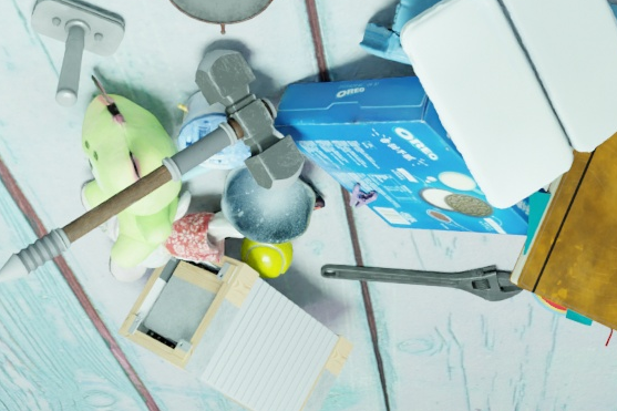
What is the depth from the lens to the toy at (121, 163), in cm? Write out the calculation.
Opposite edges: (96, 75), (132, 279)
Actual size parallel to the image plane ≈ 22.4 cm
Size in the image = √((132 − 96)² + (279 − 75)²) = 207 px
Focal length ≈ 1020 px
Depth = focal length × actual size / size in the image = 1020 × 22.4 / 207 = 110.4 cm
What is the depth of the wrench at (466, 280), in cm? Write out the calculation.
Opposite edges: (322, 276), (509, 279)
Actual size parallel to the image plane ≈ 25.0 cm
Size in the image = √((509 − 322)² + (279 − 276)²) = 187 px
Depth = focal length × actual size / size in the image = 1020 × 25.0 / 187 = 136.4 cm
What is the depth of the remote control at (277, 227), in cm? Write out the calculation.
Opposite edges: (212, 220), (324, 206)
Actual size parallel to the image plane ≈ 13.7 cm
Size in the image = √((324 − 212)² + (220 − 206)²) = 113 px
Depth = focal length × actual size / size in the image = 1020 × 13.7 / 113 = 123.7 cm
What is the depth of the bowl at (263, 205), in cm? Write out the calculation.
Opposite edges: (220, 201), (317, 201)
Actual size parallel to the image plane ≈ 11.1 cm
Size in the image = 317 − 220 = 97 px
Depth = focal length × actual size / size in the image = 1020 × 11.1 / 97 = 116.7 cm
